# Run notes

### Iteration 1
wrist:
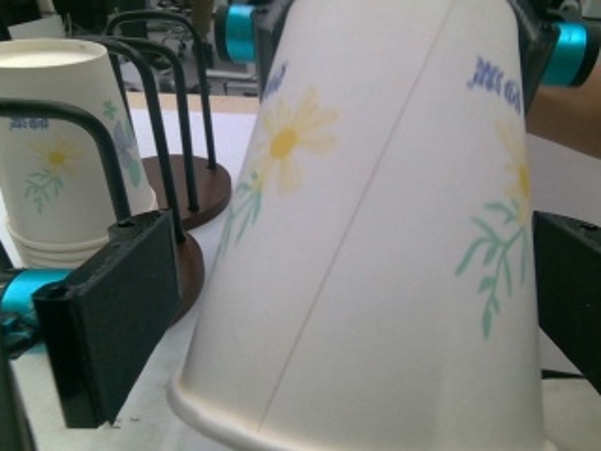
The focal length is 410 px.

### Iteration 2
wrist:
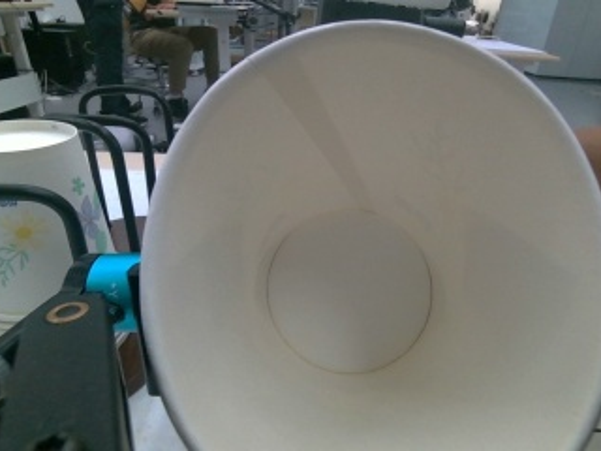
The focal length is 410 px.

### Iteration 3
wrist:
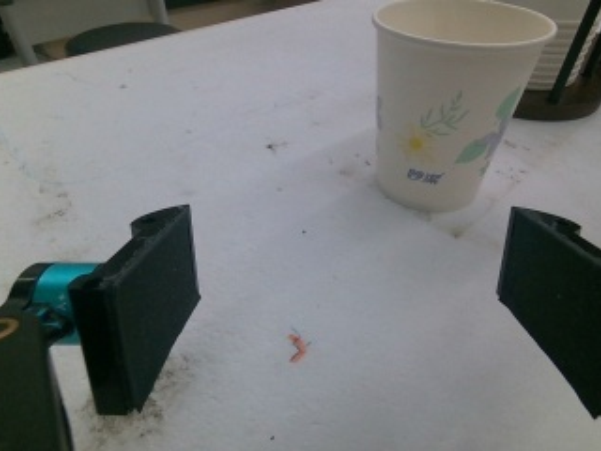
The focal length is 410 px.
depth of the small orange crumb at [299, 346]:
0.143 metres
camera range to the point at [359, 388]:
0.131 metres
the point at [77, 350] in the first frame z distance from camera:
0.063 metres
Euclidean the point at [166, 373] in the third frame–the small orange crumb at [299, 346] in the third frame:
0.045 metres
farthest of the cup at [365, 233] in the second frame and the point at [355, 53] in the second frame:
the cup at [365, 233] in the second frame
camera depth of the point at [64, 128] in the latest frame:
0.271 metres
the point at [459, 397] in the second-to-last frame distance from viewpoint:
0.080 metres
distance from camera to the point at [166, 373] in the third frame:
0.136 metres
